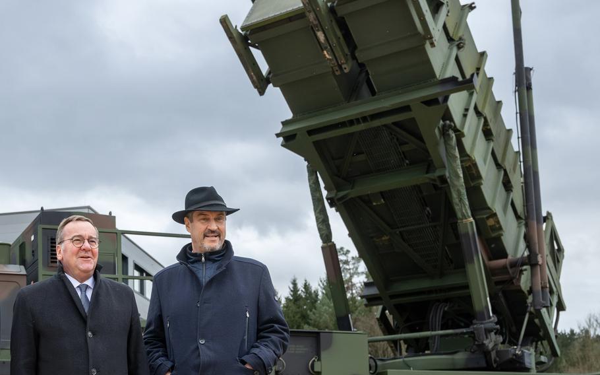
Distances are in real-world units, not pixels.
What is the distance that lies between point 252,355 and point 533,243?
5289 mm

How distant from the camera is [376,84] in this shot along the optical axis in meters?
6.73

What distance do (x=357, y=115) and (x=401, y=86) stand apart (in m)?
0.43

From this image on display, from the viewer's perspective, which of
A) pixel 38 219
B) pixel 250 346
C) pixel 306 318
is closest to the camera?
pixel 250 346

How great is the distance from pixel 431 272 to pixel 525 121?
72.6 inches

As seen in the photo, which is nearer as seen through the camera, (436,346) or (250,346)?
(250,346)

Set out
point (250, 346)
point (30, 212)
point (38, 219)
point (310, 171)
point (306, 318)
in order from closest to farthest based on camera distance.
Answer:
point (250, 346)
point (38, 219)
point (310, 171)
point (30, 212)
point (306, 318)

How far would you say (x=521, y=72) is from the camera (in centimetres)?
841

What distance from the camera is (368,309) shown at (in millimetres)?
20844

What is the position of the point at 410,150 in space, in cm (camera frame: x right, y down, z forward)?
(96, -32, 720)

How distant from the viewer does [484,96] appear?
8.01 meters

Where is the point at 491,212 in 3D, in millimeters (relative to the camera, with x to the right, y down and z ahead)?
(1761, 233, 7594)

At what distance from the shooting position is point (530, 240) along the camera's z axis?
25.9 ft

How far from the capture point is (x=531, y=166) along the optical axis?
329 inches

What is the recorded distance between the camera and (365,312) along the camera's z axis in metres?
21.2

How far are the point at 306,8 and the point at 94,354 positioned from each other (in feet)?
12.5

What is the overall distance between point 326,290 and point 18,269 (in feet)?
61.1

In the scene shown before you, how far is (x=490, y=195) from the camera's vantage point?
7.71 metres

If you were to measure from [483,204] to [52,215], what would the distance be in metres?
3.83

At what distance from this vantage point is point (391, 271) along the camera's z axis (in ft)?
27.4

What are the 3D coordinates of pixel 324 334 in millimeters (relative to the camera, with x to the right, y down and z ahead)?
(179, 1061, 5973)

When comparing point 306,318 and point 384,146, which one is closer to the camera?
point 384,146

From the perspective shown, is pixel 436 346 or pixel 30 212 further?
pixel 30 212
